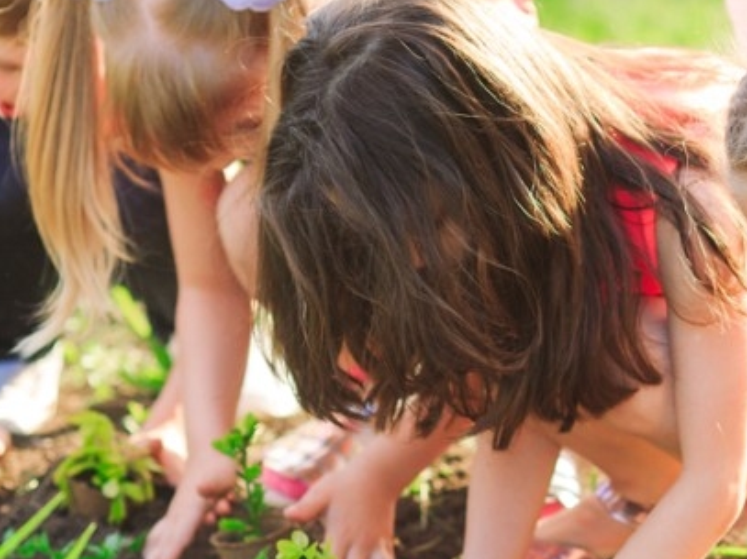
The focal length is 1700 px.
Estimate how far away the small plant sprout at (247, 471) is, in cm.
276.6
